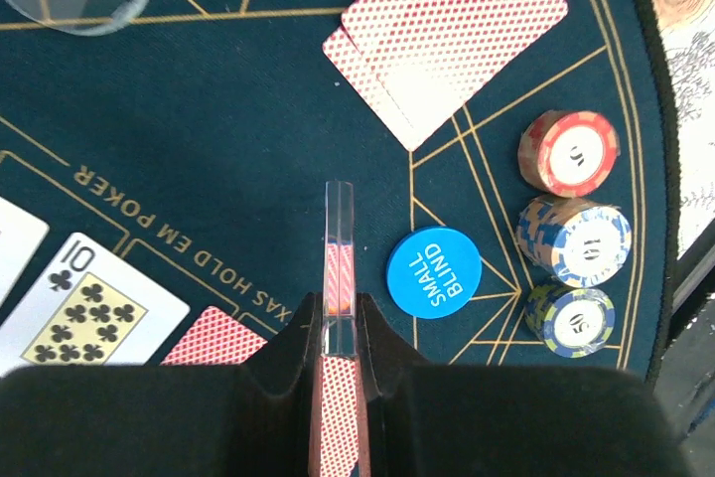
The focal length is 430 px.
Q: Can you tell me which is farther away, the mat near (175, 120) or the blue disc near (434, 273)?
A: I think the blue disc.
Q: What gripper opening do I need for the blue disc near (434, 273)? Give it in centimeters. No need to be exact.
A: The blue disc near (434, 273): about 5 cm.
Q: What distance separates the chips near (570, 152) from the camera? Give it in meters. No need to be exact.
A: Roughly 0.20 m.
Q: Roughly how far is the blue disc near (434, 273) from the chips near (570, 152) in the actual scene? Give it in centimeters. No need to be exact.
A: 9 cm or so.
